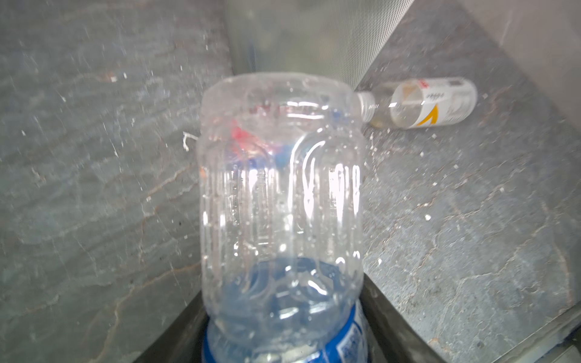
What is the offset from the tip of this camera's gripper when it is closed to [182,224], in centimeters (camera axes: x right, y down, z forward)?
(-11.9, 0.2, 12.8)

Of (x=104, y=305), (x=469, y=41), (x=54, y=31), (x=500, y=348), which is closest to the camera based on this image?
(x=104, y=305)

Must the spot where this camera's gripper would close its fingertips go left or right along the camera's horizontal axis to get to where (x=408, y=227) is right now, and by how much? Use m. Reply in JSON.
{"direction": "right", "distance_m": 0.159}

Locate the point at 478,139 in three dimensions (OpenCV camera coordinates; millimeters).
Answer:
(345, -59, 371)

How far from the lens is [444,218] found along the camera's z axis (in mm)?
287

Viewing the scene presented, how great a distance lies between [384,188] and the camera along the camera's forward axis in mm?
289

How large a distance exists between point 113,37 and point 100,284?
330 millimetres

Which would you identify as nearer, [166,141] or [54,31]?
[166,141]

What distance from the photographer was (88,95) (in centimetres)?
26.5

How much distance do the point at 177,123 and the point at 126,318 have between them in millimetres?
205

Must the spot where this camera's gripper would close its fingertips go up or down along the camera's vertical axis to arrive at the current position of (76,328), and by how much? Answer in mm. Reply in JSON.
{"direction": "down", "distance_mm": 75}

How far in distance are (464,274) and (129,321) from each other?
37.5 centimetres

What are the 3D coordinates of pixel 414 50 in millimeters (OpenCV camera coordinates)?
(278, -260, 455)

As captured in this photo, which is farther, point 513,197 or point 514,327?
point 513,197

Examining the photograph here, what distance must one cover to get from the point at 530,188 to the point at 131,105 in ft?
2.08

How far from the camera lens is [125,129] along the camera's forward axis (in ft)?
0.84

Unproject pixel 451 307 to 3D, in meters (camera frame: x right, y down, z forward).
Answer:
(0.191, 0.148, 0.239)

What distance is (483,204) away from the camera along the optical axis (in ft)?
1.02

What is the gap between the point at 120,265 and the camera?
19.9cm

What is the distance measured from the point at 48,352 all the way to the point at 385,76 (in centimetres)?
54.6

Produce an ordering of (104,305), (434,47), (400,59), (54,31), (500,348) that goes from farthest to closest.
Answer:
(434,47) → (400,59) → (54,31) → (500,348) → (104,305)

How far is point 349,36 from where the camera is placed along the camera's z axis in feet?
0.67

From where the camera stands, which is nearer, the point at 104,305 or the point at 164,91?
the point at 104,305

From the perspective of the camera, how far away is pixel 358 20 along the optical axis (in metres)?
0.19

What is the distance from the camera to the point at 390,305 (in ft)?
0.22

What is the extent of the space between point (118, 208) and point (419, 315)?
0.35 meters

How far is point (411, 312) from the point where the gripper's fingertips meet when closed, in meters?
0.21
